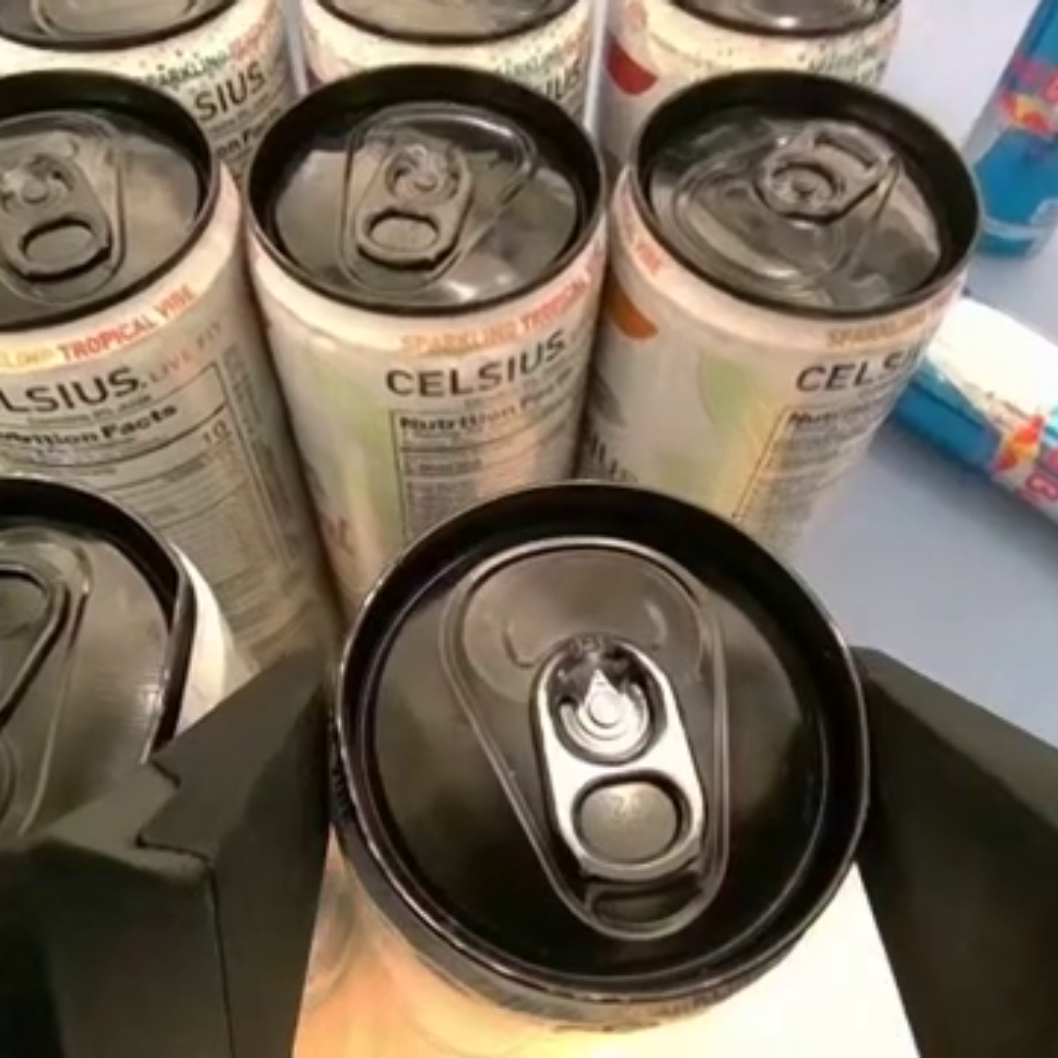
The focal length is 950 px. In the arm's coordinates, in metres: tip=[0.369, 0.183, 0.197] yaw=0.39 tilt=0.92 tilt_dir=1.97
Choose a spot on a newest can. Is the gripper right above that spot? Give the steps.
Newest can: pixel (794, 192)
Going straight down, the gripper lands at: (604, 693)
Offset right in the image: about 0.032 m
Offset up in the image: about 0.079 m
Image right, in the arm's axes = (cos(yaw), sin(yaw)) = (cos(0.39), sin(0.39)) = (0.925, 0.380)
Image up, in the arm's axes = (-sin(yaw), cos(yaw)) = (-0.380, 0.925)
Move = offset right * image right + offset up * image up = 0.032 * (0.925, 0.380) + 0.079 * (-0.380, 0.925) = (0.000, 0.085) m
New position = tip + move = (0.369, 0.183) + (0.000, 0.085) = (0.369, 0.268) m
Length of the move = sqrt(0.000^2 + 0.085^2) = 0.085 m
Lined up (within 0.02 m)? 0.085 >= 0.02, so no
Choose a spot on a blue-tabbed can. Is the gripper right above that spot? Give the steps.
Blue-tabbed can: pixel (1015, 407)
Going straight down, the gripper lands at: (604, 693)
Offset right in the image: about 0.160 m
Offset up in the image: about 0.167 m
Image right, in the arm's axes = (cos(yaw), sin(yaw)) = (cos(0.39), sin(0.39)) = (0.925, 0.380)
Image up, in the arm's axes = (-sin(yaw), cos(yaw)) = (-0.380, 0.925)
Move = offset right * image right + offset up * image up = 0.160 * (0.925, 0.380) + 0.167 * (-0.380, 0.925) = (0.085, 0.215) m
New position = tip + move = (0.369, 0.183) + (0.085, 0.215) = (0.454, 0.398) m
Length of the move = sqrt(0.085^2 + 0.215^2) = 0.231 m
Lined up (within 0.02 m)? 0.231 >= 0.02, so no
